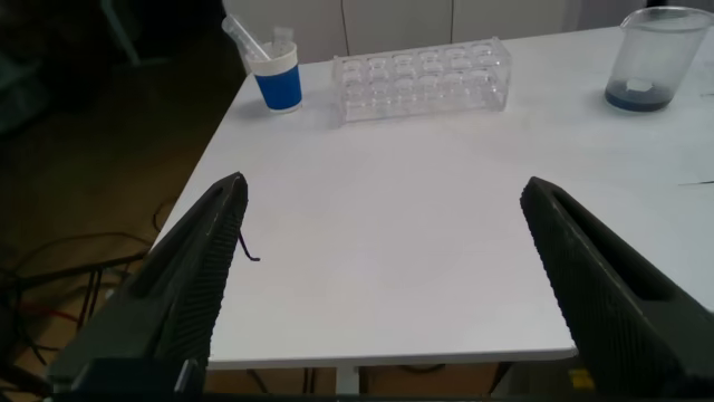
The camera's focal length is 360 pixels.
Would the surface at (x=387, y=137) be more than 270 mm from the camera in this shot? Yes
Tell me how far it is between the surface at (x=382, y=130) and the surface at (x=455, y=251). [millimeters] 225 mm
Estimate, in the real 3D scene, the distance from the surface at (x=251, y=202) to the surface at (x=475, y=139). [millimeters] 294 mm
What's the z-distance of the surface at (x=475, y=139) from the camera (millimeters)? 463 mm
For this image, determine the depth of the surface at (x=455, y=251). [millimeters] 344 mm
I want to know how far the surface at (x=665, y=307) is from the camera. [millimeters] 70 mm
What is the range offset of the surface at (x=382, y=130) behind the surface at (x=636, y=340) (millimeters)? 436 mm
